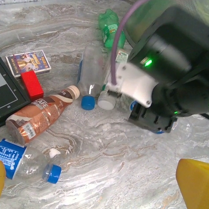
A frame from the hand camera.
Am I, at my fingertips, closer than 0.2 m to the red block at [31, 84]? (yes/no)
no
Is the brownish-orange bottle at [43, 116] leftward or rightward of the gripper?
left
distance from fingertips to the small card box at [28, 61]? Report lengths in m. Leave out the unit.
0.360
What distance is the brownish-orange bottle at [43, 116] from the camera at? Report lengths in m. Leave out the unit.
0.311
